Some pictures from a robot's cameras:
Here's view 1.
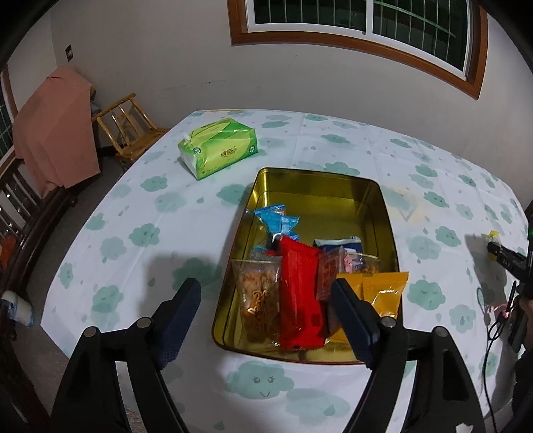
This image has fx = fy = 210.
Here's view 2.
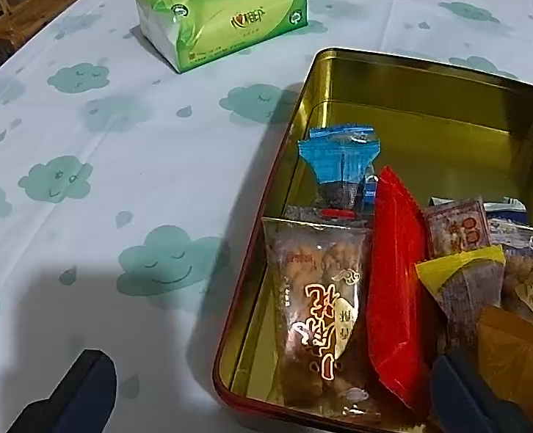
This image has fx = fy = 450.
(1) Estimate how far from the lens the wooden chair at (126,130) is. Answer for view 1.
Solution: 122.7 cm from the camera.
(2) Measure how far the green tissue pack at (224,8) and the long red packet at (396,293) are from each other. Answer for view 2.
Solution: That's roughly 28.0 cm.
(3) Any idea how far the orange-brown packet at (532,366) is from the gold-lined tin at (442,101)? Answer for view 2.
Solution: Just about 20.7 cm.
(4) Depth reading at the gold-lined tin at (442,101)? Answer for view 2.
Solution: Somewhere near 29.8 cm.
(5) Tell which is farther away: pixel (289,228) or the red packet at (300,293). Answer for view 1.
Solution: Pixel (289,228) is deeper.
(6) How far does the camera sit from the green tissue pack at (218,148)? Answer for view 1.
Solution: Maybe 33.8 cm.
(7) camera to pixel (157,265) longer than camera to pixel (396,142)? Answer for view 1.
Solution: No.
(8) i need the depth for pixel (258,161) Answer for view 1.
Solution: Somewhere near 37.6 cm.
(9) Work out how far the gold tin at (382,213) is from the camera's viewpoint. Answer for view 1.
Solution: Looks like 23.4 cm.
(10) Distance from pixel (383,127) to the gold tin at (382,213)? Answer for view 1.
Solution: roughly 110.4 cm
